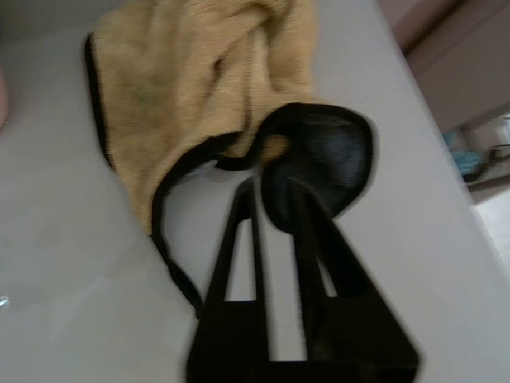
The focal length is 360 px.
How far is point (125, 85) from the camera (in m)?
0.221
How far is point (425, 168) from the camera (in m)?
0.267
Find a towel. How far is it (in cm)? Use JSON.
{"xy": [204, 98], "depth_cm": 19.0}
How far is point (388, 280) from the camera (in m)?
0.237
